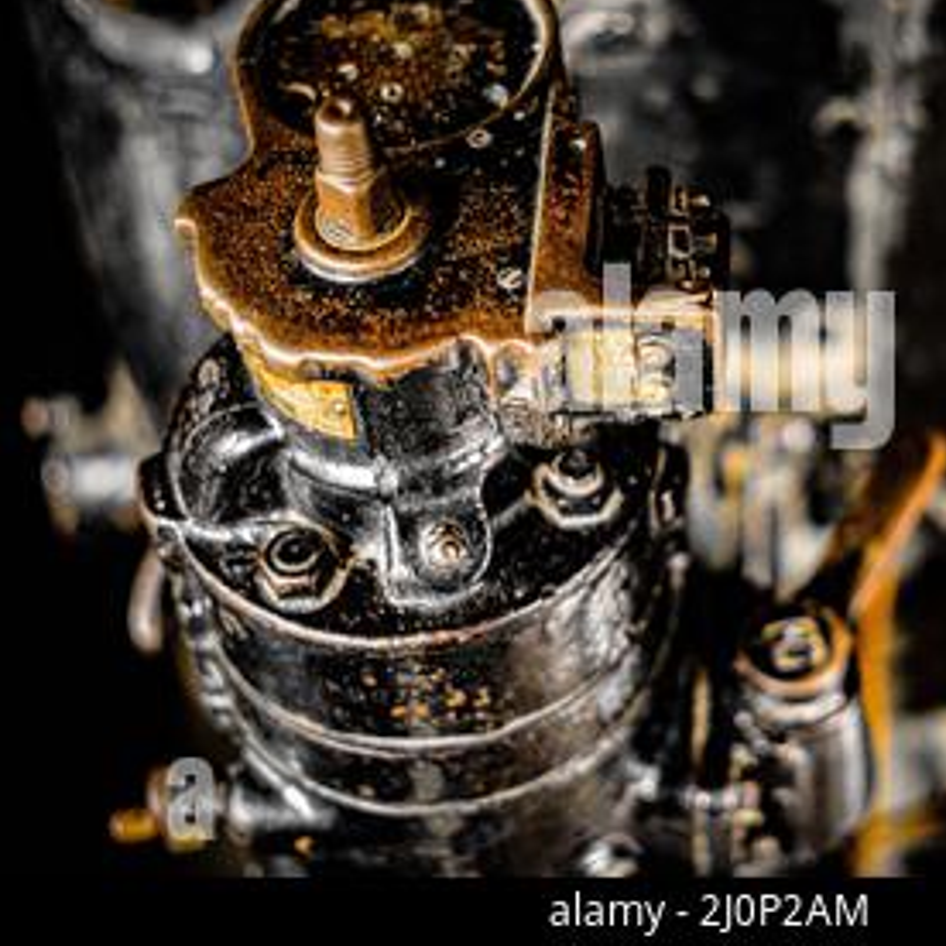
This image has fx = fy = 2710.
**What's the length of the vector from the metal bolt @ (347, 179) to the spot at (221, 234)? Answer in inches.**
1.6

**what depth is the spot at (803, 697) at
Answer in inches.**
25.9

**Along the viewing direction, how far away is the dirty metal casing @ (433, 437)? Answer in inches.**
22.6

